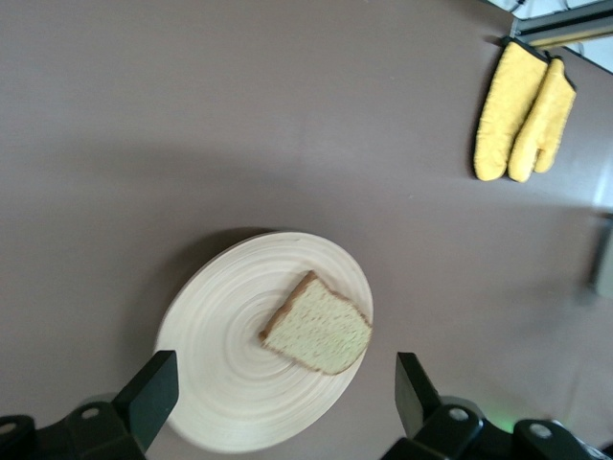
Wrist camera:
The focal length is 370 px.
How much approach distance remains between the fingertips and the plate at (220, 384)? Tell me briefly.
11.9 inches.
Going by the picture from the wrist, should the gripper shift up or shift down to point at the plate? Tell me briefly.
Should be down.
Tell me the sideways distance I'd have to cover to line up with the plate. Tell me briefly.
Roughly 4.1 inches left.
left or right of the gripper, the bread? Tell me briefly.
From what I can see, right.
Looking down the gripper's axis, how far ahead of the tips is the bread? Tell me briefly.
Looks like 13.3 inches.
